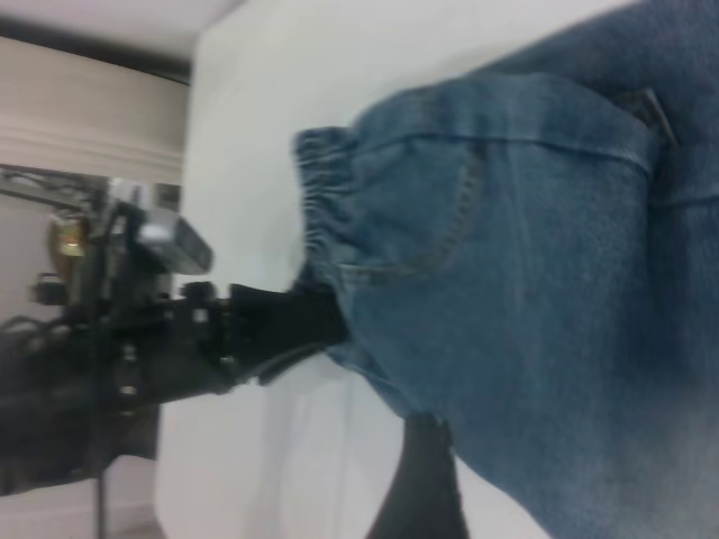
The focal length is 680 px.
<question>What distance is the surface at (247, 188) from the camera at, in cm? Number only.</question>
<answer>63.4</answer>
<question>Does the surface at (290, 170) or the surface at (645, 303) sit farther from the camera?</question>
<answer>surface at (290, 170)</answer>
<question>Okay, how far behind the surface at (293, 493) does the surface at (229, 181) sit, in cm? Number only.</question>
<answer>18.6</answer>
